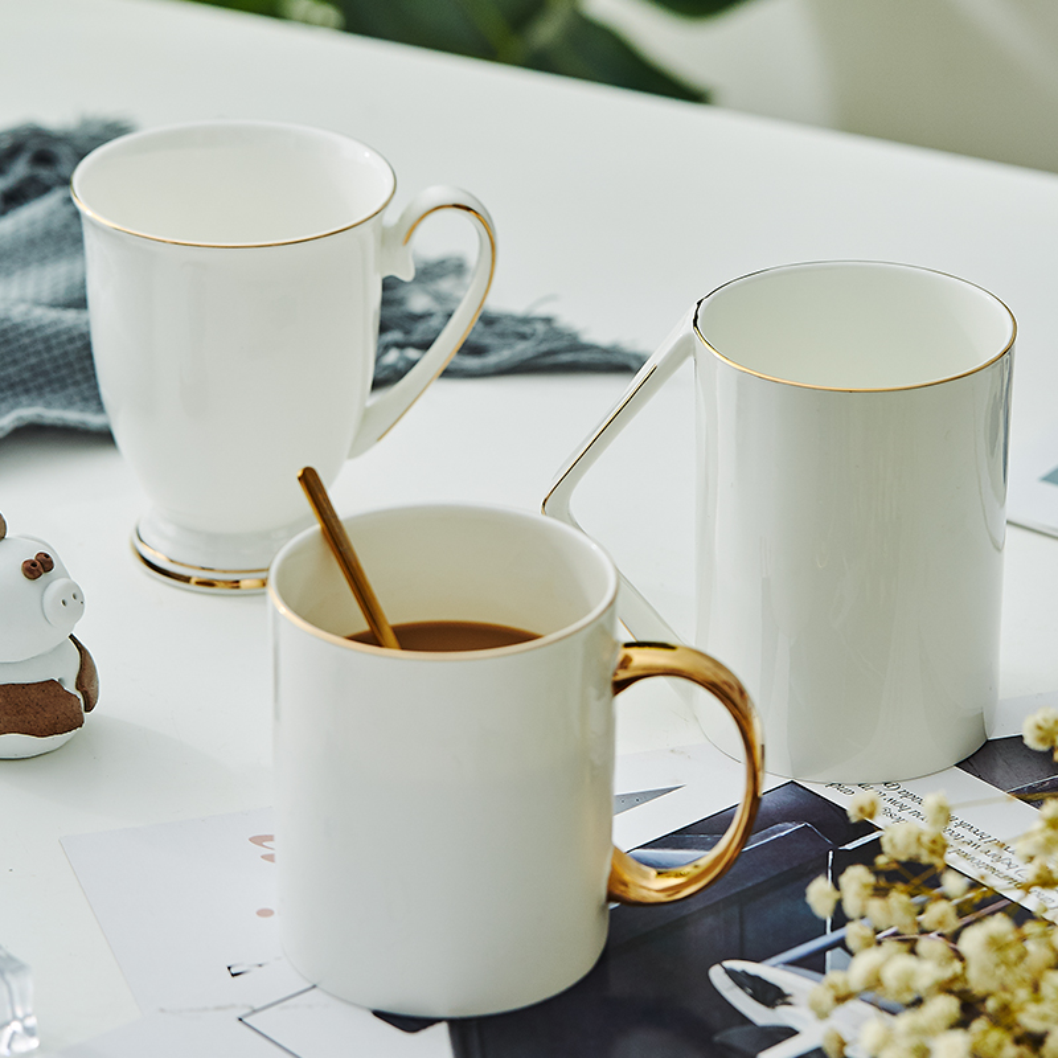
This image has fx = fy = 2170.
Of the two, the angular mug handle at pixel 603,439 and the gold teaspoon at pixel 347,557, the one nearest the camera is the gold teaspoon.
